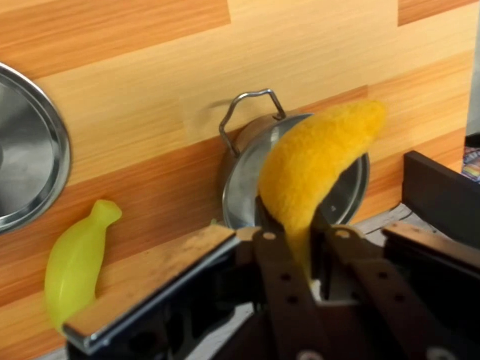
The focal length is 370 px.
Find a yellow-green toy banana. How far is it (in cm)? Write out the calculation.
Pixel: (74, 264)
Opposite edges: (55, 329), (96, 201)
Span in the image = √((96 − 55)² + (329 − 201)²) = 134 px
Actual span ≈ 7.8 cm
Distance = focal length × actual span ÷ span in the image = 370 × 7.8 ÷ 134 = 21.5 cm
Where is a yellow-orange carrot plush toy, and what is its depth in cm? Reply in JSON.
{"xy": [307, 165], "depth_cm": 14.9}
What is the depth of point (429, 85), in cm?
26.3
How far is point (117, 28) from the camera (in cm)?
18.6
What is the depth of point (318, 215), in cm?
15.0
